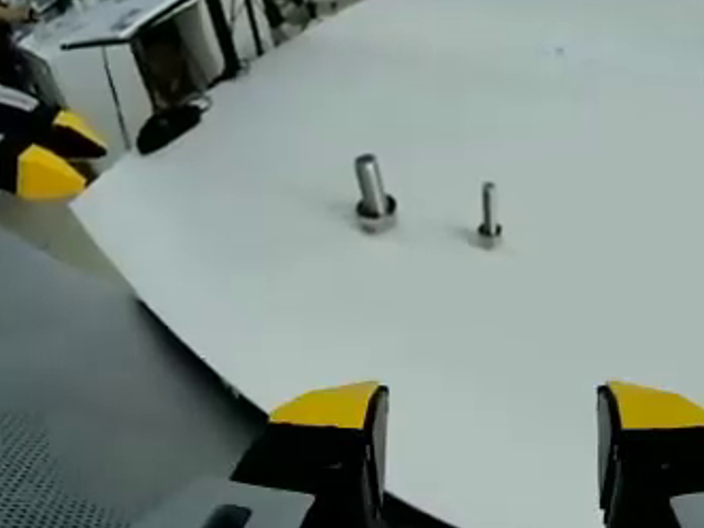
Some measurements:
<question>How much is the distance from the thin threaded bolt near <490, 213> to the spot at pixel <490, 324>? (in cm)</question>
<answer>~9 cm</answer>
<question>Find the depth of the spot at pixel <611, 452>. (in cm)</question>
<answer>~8 cm</answer>
<question>Tell me the distance between the camera and the thick stud near <375, 192>. (in cm)</question>
<answer>~37 cm</answer>
<question>Given the spot at pixel <549, 482> and the thin threaded bolt near <490, 213>, return the one closer to the camera.</question>
<answer>the spot at pixel <549, 482></answer>
